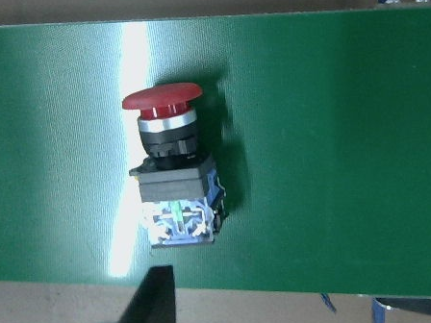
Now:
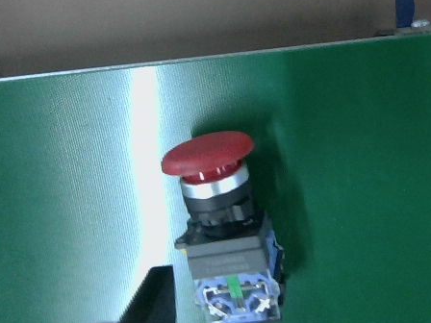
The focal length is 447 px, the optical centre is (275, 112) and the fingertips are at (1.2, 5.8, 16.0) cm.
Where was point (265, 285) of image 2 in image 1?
[202, 211]
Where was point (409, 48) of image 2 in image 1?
[371, 21]
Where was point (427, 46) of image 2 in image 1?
[389, 20]
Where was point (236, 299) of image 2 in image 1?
[177, 223]
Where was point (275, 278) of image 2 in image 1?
[212, 207]
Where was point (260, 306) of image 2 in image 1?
[197, 230]
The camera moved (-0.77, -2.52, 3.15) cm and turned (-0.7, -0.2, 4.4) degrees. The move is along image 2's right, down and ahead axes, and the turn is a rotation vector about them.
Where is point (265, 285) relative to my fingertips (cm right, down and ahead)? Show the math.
Match in image 1: (202, 211)
Lens distortion: small
Without the rotation = (202, 211) rotated by (0.7, 0.2, -4.4) degrees = (211, 210)
Parallax in y = 210 - 285 = -75 px
Pixels from centre = 210 - 112 = 98 px
Depth = (focal length * move down - pixels from centre * move ahead) / parallax = (447 * (-2.52) - 98 * 3.15) / (-75) = (-1126.44 - 308.7) / (-75) = -1435.14 / (-75) = 19.1 cm
Right of the camera = (x - centre x) * depth / focal length = (265 - 275) * 19.1 / 447 = -0.4 cm
Down from the camera = (y - centre y) * depth / focal length = (285 - 112) * 19.1 / 447 = 7.4 cm
Offset = (right, down, depth) - fingertips = (-0.4, 7.4, 19.1) - (1.2, 5.8, 16.0) = (-1.6, 1.6, 3.1) cm
If I closed now, would that point be between the fingertips? no
